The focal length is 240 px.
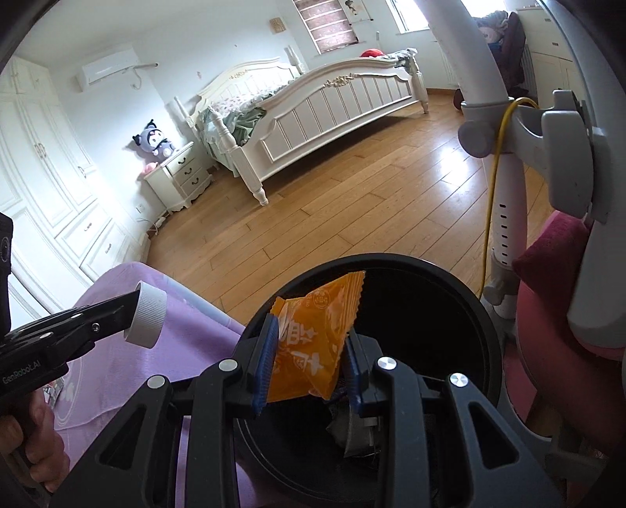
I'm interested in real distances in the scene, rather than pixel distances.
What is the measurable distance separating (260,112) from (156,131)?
6.048 feet

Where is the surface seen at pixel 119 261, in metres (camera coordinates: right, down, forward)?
(-1.401, -0.002, 1.401)

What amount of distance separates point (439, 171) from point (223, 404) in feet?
4.54

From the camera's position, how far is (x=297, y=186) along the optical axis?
1.58 m

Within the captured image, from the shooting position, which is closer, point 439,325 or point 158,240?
point 439,325

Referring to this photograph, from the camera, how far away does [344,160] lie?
160.1cm

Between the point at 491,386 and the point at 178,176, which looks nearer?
the point at 491,386

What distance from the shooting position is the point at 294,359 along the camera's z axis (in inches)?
3.97

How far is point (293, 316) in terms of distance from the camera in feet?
0.36

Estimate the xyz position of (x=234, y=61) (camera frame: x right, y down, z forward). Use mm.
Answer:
(-1040, -2879, 2443)

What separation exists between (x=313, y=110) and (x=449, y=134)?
1016mm

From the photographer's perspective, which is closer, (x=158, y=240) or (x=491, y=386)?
(x=491, y=386)

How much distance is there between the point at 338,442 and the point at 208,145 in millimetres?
3000

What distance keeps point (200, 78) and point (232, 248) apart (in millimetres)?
2877

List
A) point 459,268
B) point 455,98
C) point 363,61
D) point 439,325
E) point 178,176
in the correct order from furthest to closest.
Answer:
point 178,176 > point 455,98 > point 363,61 > point 459,268 > point 439,325

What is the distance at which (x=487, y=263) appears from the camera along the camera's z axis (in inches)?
25.34

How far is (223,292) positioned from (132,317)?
103.9 centimetres

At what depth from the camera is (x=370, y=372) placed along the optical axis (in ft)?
0.25

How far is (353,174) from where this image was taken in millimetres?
1406

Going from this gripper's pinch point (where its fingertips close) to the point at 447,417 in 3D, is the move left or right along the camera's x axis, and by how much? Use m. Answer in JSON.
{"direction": "right", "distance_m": 0.042}

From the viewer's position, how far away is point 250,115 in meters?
1.27

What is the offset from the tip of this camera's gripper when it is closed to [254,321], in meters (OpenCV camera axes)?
(-0.063, 0.036, 0.148)

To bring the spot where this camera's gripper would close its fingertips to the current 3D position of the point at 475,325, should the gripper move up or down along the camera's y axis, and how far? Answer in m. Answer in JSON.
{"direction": "down", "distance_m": 0.024}

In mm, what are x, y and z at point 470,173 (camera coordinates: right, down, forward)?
(865, -465, 993)

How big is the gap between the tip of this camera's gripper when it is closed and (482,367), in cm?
16.8

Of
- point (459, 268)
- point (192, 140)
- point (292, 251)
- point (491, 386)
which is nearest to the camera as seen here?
point (491, 386)

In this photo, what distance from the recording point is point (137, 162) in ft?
7.09
